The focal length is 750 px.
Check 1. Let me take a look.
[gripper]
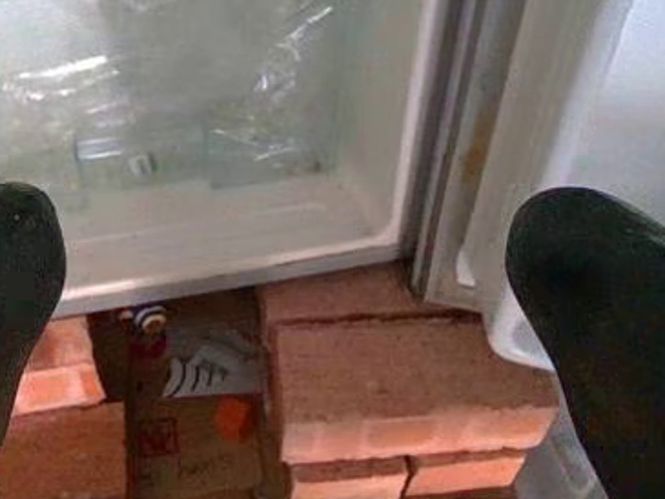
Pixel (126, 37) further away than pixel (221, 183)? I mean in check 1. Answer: No.
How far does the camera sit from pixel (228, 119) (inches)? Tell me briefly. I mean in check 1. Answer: Pixel (228, 119) lies at roughly 23.0 inches from the camera.
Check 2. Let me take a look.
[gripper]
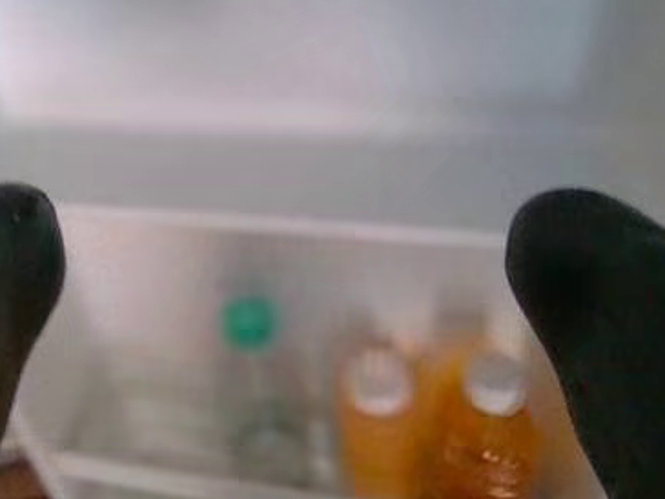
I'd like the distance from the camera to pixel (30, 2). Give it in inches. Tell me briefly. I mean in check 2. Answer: Pixel (30, 2) is at a depth of 12.7 inches.
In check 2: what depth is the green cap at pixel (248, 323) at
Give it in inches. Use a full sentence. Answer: The image puts the green cap at pixel (248, 323) at a depth of 17.7 inches.
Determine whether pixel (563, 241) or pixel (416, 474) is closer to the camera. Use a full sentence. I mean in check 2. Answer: Weighing pixel (563, 241) against pixel (416, 474) for camera distance, the nearer is pixel (563, 241).
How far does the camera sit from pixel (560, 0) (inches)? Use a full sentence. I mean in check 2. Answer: Seen from the camera, pixel (560, 0) lies at a depth of 11.6 inches.
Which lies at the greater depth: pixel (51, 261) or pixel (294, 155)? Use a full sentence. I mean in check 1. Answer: Seen from the camera, of pixel (51, 261) and pixel (294, 155) the further one is pixel (294, 155).
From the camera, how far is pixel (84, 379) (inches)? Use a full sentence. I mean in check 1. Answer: The distance between the camera and pixel (84, 379) comes out to 25.3 inches.
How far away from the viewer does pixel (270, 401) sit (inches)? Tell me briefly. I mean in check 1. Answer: Pixel (270, 401) has a depth from the camera of 23.9 inches.
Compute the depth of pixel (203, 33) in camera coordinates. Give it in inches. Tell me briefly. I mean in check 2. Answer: The camera sees pixel (203, 33) at a depth of 12.7 inches.
